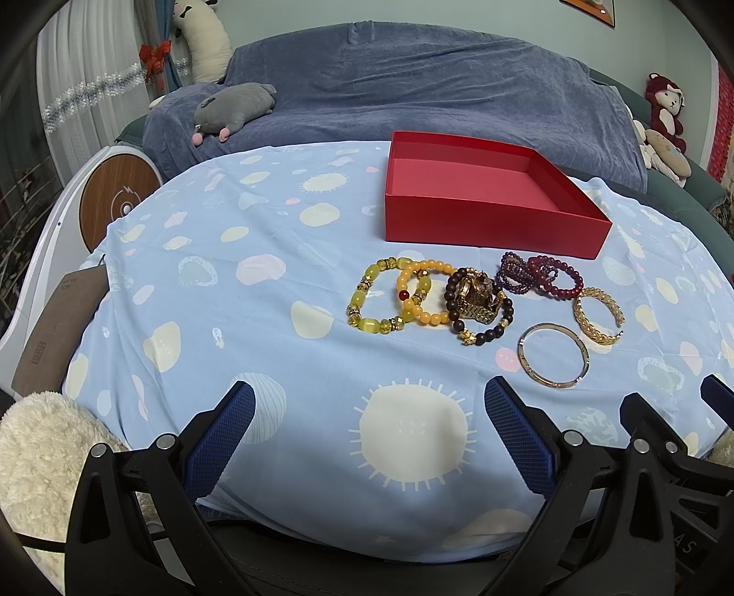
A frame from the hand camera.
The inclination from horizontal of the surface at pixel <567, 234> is 89°.
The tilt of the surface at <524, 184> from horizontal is 2°.
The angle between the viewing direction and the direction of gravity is 43°.
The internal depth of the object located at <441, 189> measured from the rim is 4.7 centimeters.
